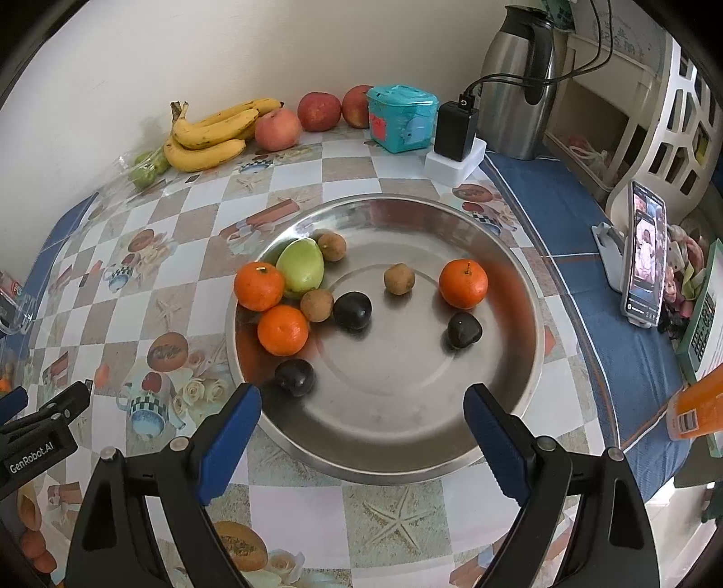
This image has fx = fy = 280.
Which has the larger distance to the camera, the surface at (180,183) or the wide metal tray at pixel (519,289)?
the surface at (180,183)

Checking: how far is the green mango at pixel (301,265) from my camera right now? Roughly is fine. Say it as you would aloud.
twenty-one centimetres

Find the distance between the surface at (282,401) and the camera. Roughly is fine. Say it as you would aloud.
eighteen centimetres

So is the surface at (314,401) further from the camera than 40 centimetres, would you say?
nope

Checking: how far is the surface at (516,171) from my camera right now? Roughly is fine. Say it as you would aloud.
thirty-three centimetres

